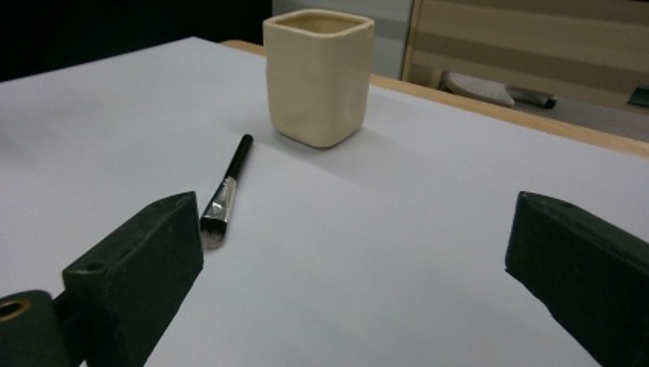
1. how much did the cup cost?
Can't tell from a photo.
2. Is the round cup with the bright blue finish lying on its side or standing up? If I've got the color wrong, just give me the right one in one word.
Cream
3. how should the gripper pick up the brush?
Close gently across the handle and keep the fingers off the bristles.
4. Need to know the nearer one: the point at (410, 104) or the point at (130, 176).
point at (130, 176)
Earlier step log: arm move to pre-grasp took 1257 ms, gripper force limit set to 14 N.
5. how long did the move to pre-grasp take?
The move to pre-grasp took 1257 ms.
